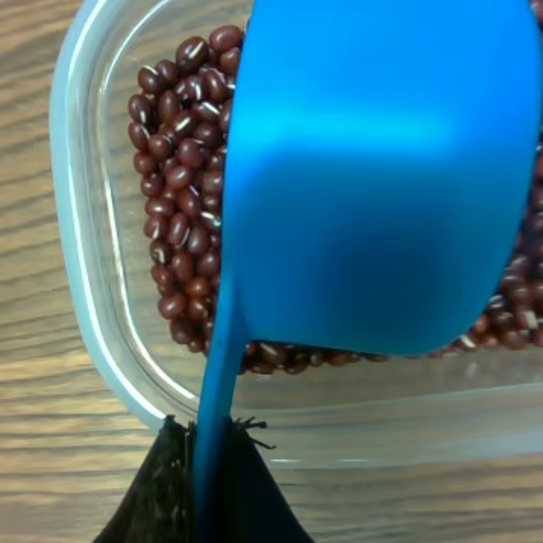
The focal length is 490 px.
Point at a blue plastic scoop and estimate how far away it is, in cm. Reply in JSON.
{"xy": [381, 181], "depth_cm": 8.0}
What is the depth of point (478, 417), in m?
0.161
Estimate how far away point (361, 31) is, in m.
0.081
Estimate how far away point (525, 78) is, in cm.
7.7
